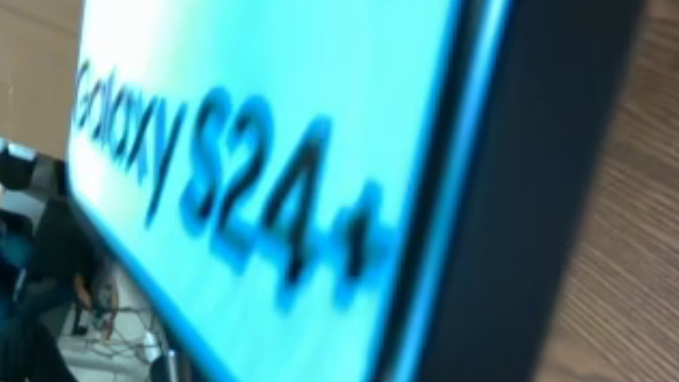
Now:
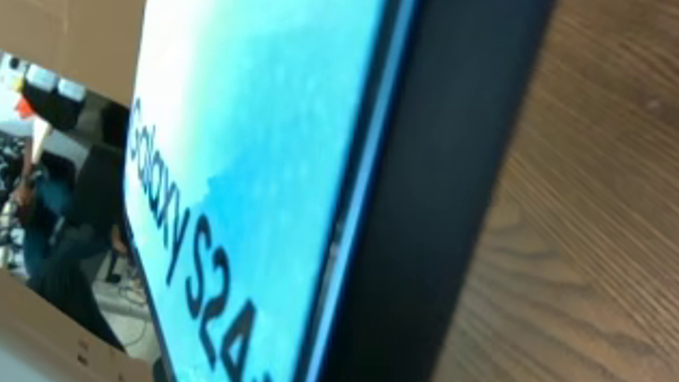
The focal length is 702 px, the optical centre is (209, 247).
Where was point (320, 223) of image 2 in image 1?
moved
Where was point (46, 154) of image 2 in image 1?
[2, 212]
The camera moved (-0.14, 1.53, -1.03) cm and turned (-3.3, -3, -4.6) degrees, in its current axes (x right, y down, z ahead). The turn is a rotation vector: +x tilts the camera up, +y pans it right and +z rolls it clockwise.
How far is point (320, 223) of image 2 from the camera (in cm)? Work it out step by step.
Same point in image 1: it moved, so can't triangulate
Depth by eye ≈ 3.8 cm
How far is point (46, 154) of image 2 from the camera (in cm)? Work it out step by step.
Same point in image 1: (2, 212)
Lens distortion: small
Corrected for the turn = (2, 212) rotated by (3.3, 3, 4.6) degrees = (45, 157)
Parallax in y = 157 - 154 = 3 px, too small to triangulate
Depth by eye ≈ 285.8 cm
